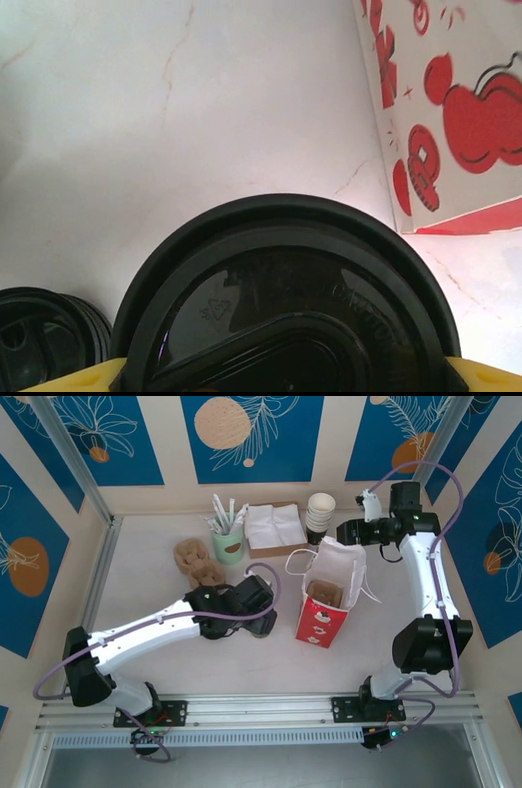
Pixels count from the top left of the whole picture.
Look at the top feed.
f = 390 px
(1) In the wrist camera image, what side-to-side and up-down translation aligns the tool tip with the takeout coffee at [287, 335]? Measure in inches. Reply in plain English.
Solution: Move 0.0 inches to the left and 0.5 inches up to align with the takeout coffee at [287, 335].
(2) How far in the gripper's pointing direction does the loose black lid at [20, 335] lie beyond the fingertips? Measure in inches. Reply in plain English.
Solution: 4.2 inches more.
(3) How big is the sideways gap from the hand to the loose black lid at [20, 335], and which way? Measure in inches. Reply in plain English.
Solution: About 6.1 inches to the left.
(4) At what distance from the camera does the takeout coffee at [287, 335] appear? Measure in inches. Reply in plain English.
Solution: Around 3.4 inches.
